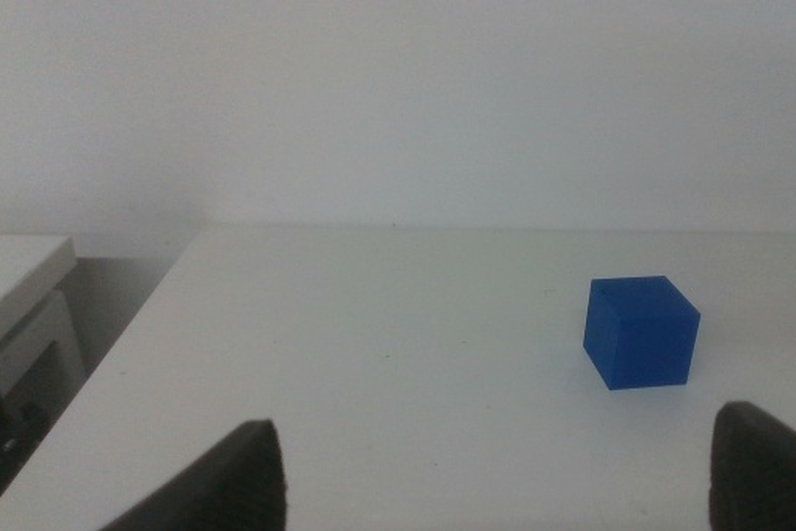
### distance from fingertips to the blue cube at x=641, y=331? Reply in plain English.
approx 0.317 meters

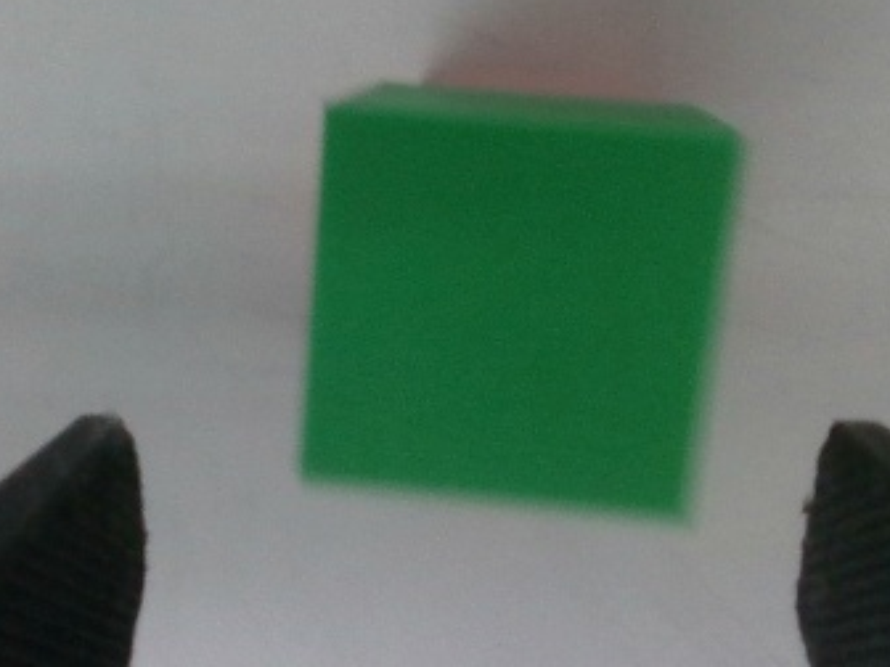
### distance from fingertips to the green cube at x=517, y=297? Reply in plain English.
approx 0.039 meters

